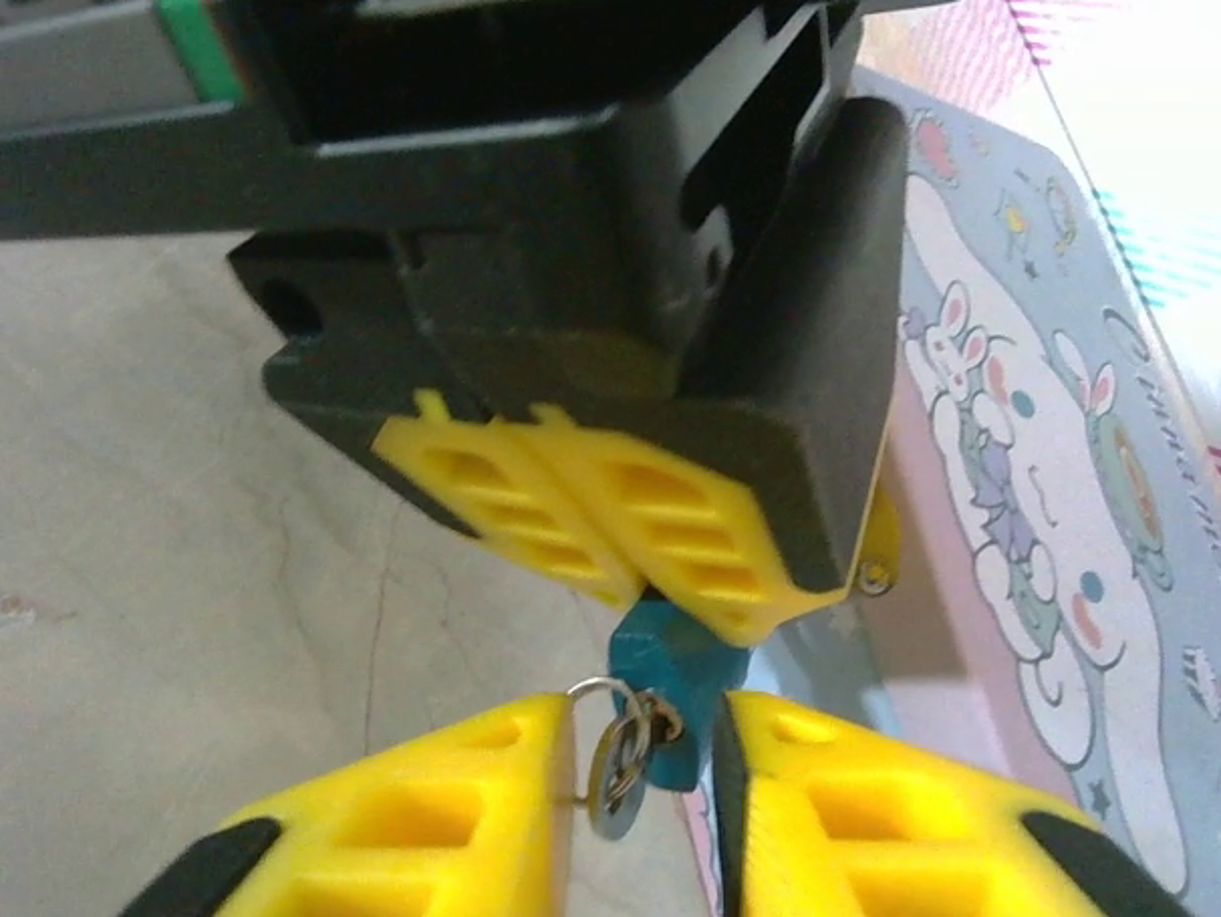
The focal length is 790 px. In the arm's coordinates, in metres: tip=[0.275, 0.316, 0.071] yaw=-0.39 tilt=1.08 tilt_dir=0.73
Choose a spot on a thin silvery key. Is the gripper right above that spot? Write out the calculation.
Thin silvery key: pixel (631, 772)
Spot straight below the gripper: (636, 736)
Error right in the image: about 0.000 m
Error up in the image: about -0.004 m
Image right, in the arm's axes = (cos(yaw), sin(yaw)) = (cos(-0.39), sin(-0.39)) = (0.925, -0.380)
Image up, in the arm's axes = (-sin(yaw), cos(yaw)) = (0.380, 0.925)
Move = error right * image right + error up * image up = 0.000 * (0.925, -0.380) + (-0.004) * (0.380, 0.925) = (-0.002, -0.004) m
Goal = tip + move = (0.275, 0.316) + (-0.002, -0.004) = (0.273, 0.312) m
Distance to move = sqrt((-0.002)^2 + (-0.004)^2) = 0.004 m
Lined up (within 0.02 m)? 0.004 < 0.02, so yes
